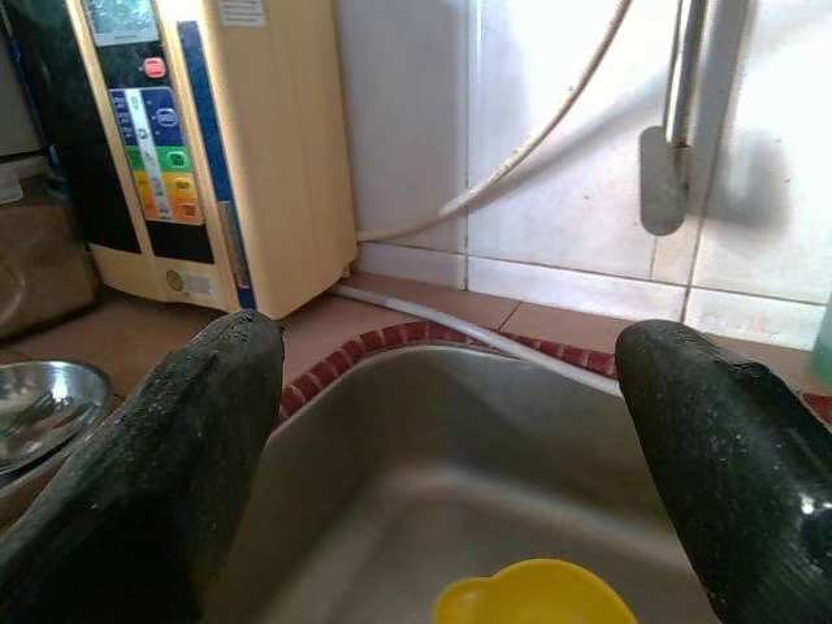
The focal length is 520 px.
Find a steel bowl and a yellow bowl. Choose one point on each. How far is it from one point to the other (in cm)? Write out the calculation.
Steel bowl: at (53, 402), depth ≈ 34.3 cm
Yellow bowl: at (536, 590), depth ≈ 34.6 cm
Gap across the image ≈ 34.6 cm
Depth gap = 34.6 - 34.3 = 0.3 cm
Straight-line distance = √(gap across the image² + depth gap²) = √(34.6² + 0.3²) = 34.6 cm
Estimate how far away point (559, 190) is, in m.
0.43
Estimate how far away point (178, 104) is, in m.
0.37
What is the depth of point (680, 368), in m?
0.08
